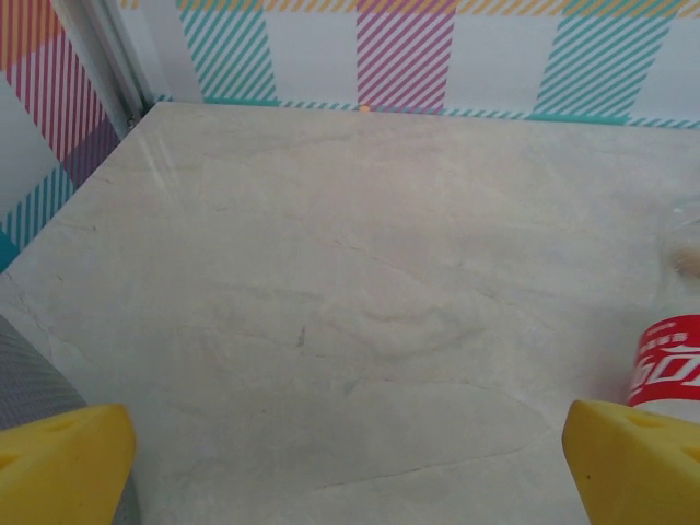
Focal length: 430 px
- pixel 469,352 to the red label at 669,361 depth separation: 6 cm.
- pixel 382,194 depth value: 34 cm.
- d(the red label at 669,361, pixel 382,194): 21 cm.
